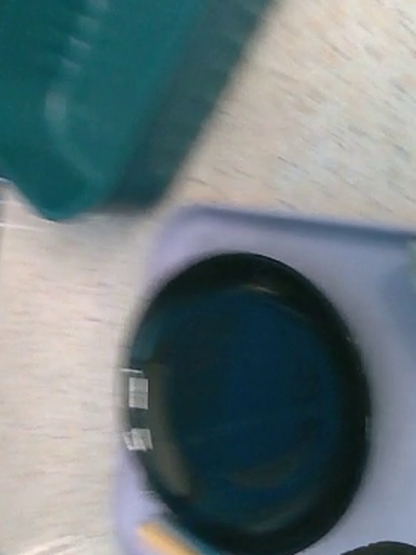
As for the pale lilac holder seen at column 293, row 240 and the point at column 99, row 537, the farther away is the point at column 99, row 537.
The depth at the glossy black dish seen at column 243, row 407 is 29 centimeters.
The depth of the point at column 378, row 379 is 26 centimeters.
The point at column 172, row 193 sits 35 centimeters from the camera.
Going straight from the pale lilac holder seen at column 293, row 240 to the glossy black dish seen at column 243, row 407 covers 9 centimeters.
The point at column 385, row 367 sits 26 centimeters from the camera.
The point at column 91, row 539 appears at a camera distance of 38 centimeters.
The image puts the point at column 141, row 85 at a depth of 36 centimeters.
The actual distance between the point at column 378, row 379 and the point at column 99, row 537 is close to 22 centimeters.
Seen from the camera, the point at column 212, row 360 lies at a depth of 31 centimeters.
